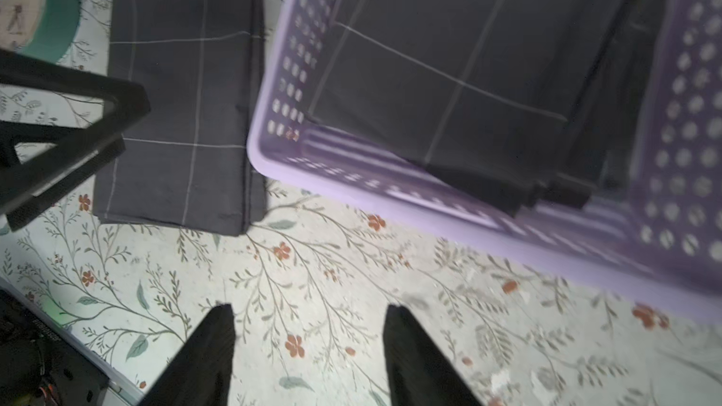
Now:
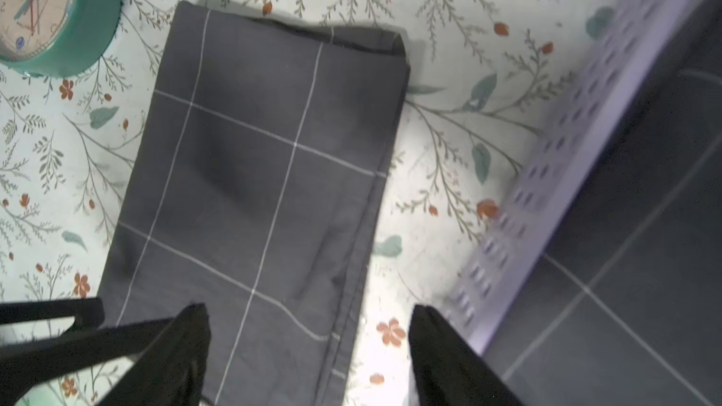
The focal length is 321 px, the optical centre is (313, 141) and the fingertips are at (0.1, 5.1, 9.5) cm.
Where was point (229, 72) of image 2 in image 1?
[153, 11]
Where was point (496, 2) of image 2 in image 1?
out of view
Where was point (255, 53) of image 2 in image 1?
out of view
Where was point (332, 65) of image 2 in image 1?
out of view
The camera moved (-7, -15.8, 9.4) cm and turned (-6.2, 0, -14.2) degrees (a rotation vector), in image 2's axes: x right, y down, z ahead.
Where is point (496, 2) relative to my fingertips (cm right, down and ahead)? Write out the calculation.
Same point in image 1: out of view, so can't triangulate
Depth by eye ≈ 20.0 cm
Right of the camera ≈ 11.4 cm
Down from the camera ≈ -8.1 cm
From the fingertips = (right, down, depth) - fingertips = (11.4, -8.1, 20.0) - (0.1, 5.1, 9.5) = (11.3, -13.2, 10.5) cm
Between the fingers? no
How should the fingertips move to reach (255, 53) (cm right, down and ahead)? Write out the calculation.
Same point in image 1: out of view, so can't triangulate
Depth by eye ≈ 23.6 cm
Right of the camera ≈ -4.3 cm
Down from the camera ≈ -6.0 cm
From the fingertips = (right, down, depth) - fingertips = (-4.3, -6.0, 23.6) - (0.1, 5.1, 9.5) = (-4.4, -11.1, 14.1) cm
Between the fingers? no
